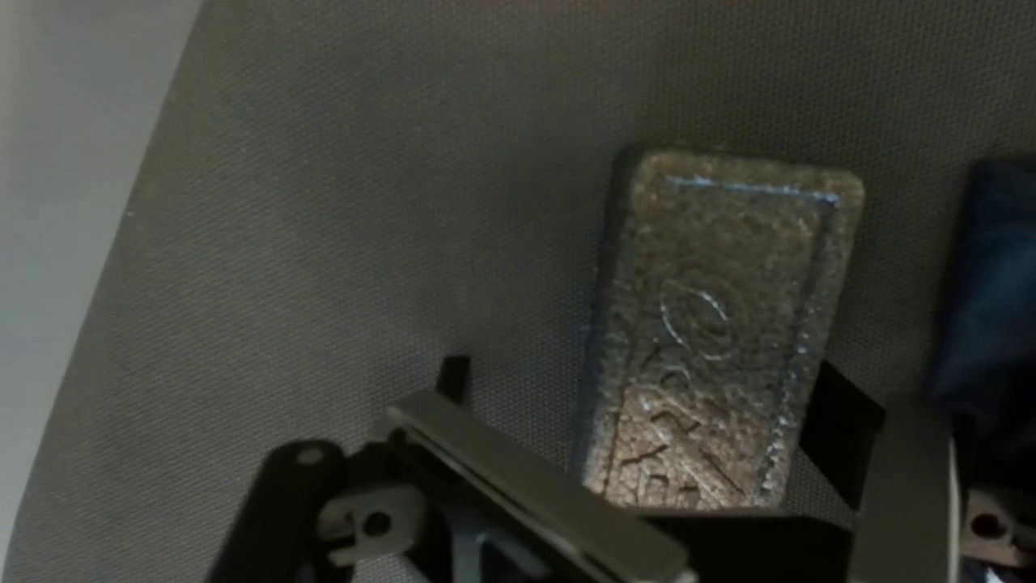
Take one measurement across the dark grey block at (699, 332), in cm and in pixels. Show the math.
Real size ≈ 5.1 cm
Endpoints: (595, 317), (822, 351)
Size in pixels = √((822 - 595)² + (351 - 317)²) = 230 px
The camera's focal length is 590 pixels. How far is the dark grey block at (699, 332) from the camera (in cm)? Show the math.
Distance = focal length × real size / size in pixels = 590 × 5.1 / 230 = 13.1 cm
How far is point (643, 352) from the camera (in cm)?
13.6
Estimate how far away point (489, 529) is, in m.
0.09
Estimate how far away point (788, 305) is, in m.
0.13
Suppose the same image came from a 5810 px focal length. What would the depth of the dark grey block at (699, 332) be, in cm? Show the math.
Distance = focal length × real size / size in pixels = 5810 × 5.1 / 230 = 128.8 cm
